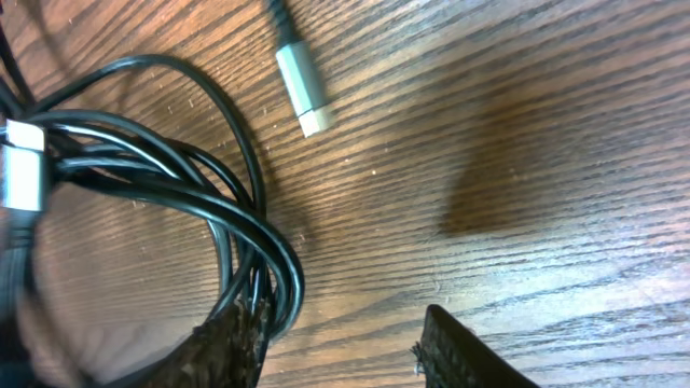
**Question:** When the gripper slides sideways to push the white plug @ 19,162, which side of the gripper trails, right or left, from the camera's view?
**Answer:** Right

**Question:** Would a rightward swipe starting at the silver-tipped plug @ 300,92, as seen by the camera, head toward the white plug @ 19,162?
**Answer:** No

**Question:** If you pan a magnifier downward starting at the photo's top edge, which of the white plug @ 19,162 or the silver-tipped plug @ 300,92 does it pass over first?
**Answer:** The silver-tipped plug

